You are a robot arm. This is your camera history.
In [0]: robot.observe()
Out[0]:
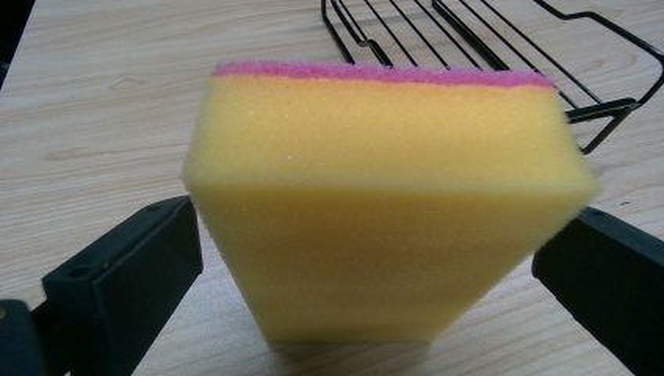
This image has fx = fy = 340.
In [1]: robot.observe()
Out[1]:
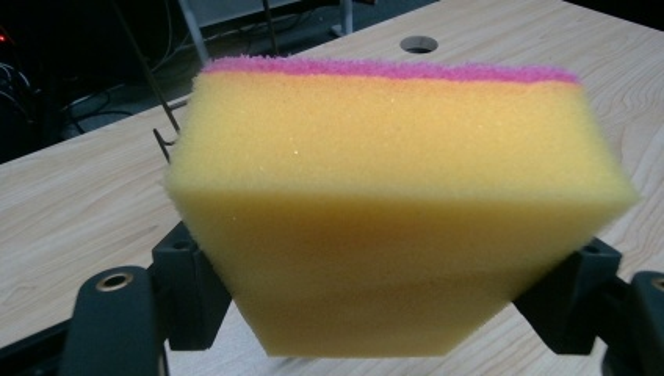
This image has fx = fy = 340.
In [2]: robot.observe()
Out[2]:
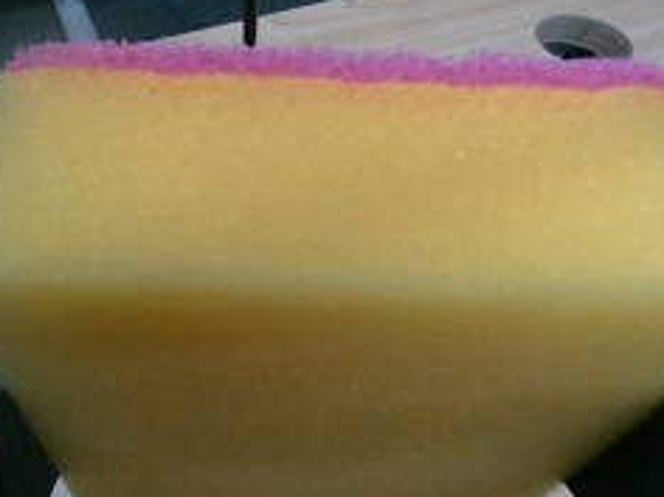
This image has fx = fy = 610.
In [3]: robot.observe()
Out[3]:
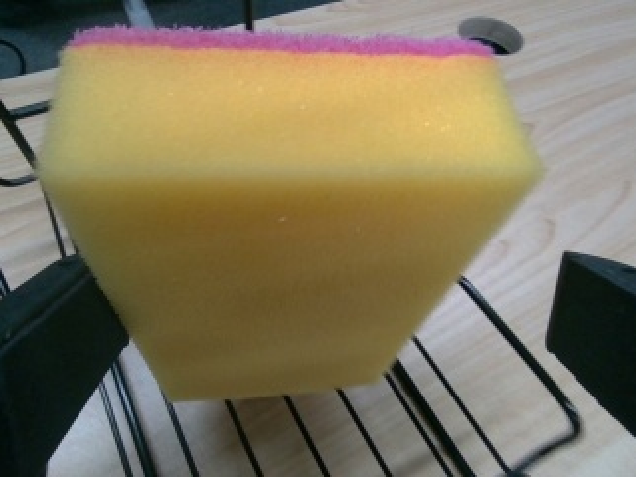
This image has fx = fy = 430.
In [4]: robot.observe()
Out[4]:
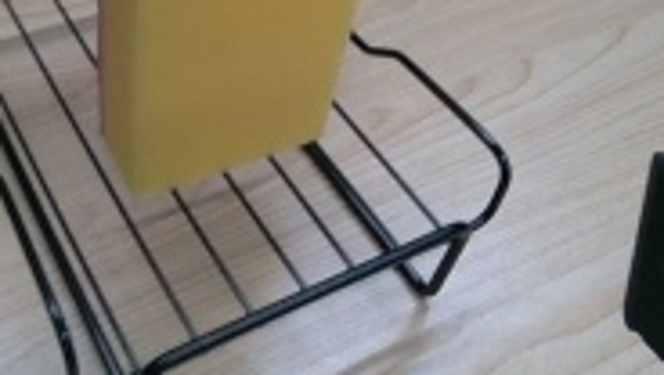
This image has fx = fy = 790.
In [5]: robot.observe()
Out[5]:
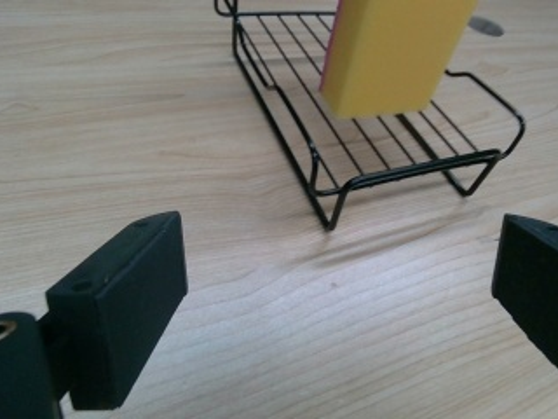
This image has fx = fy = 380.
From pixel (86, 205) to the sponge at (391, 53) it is 7.3 in.
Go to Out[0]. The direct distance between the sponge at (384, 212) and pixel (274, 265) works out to 1.2 in.
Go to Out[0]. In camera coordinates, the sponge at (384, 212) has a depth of 2.4 in.
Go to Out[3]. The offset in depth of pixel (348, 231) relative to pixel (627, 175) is -7.9 in.
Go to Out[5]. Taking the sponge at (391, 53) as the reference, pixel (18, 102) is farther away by 2.1 in.
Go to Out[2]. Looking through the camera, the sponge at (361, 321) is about 1.9 in away.
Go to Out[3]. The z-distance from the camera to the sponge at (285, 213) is 2.4 in.
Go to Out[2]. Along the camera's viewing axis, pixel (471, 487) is 3.1 in out.
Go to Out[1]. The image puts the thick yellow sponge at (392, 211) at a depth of 1.8 in.
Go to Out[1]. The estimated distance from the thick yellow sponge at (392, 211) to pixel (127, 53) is 64.7 in.
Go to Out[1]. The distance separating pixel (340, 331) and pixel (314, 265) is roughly 1.6 in.
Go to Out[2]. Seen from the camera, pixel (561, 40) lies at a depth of 13.8 in.
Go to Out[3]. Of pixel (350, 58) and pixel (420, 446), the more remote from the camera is pixel (420, 446).
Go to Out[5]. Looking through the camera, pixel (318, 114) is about 11.3 in away.
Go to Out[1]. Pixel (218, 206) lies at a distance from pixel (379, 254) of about 1.1 in.
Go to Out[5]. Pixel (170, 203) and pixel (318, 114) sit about 5.2 in from each other.
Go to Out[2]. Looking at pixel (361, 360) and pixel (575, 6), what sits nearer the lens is pixel (361, 360).
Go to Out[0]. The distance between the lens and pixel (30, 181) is 7.1 in.
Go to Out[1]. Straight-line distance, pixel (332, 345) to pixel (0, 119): 61.0 in.
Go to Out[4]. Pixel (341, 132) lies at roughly 12.6 in from the camera.
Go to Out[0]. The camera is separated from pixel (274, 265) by 3.0 in.
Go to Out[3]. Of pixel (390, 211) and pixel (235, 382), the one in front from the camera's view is pixel (390, 211).
